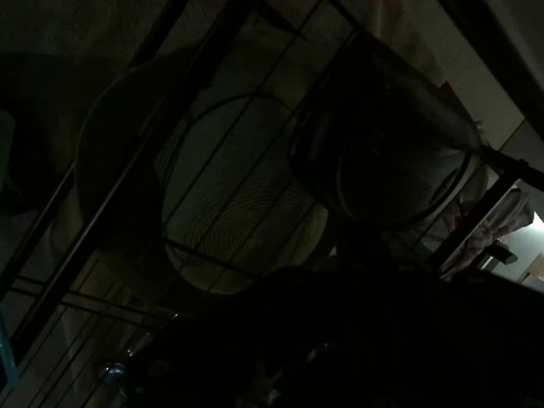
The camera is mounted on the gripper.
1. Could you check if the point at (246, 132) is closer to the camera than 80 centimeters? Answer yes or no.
Yes.
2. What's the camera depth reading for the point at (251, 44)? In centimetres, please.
From the lens, the point at (251, 44) is about 40.2 centimeters away.
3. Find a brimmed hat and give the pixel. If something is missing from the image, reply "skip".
(239, 223)
